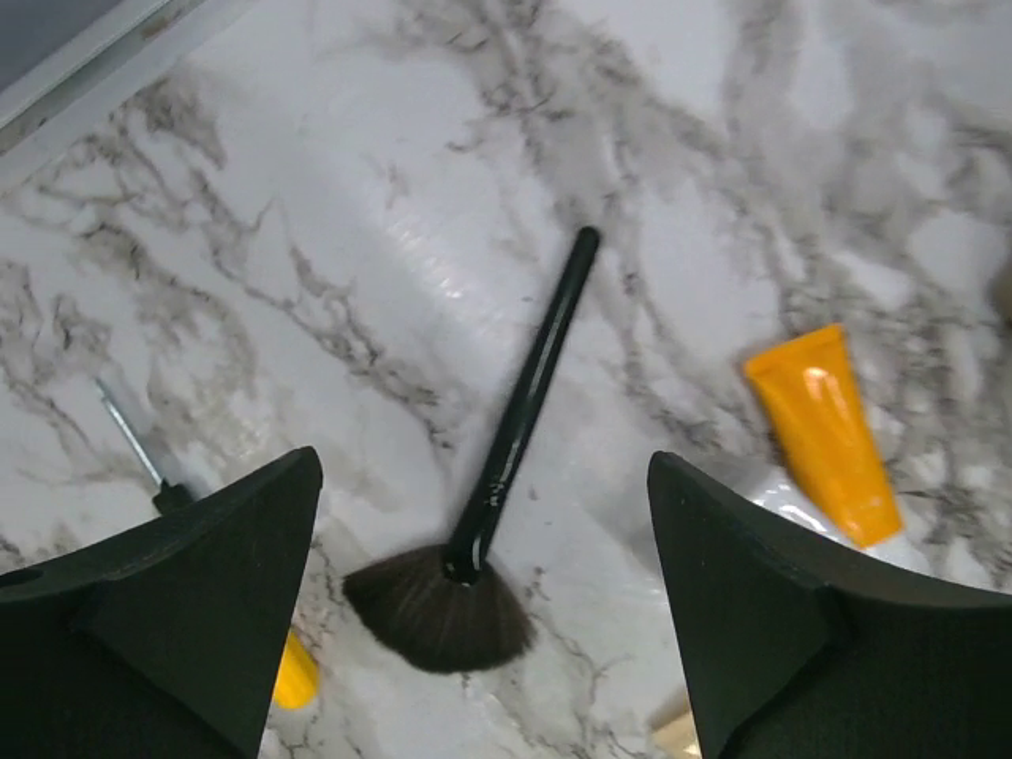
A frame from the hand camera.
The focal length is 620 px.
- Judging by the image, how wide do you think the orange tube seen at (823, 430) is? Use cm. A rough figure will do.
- 4 cm
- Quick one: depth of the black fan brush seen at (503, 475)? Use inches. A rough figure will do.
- 10 in
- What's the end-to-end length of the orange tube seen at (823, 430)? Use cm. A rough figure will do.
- 9 cm
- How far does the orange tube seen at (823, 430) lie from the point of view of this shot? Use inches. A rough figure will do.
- 10 in
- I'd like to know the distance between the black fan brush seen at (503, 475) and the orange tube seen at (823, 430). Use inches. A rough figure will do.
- 5 in
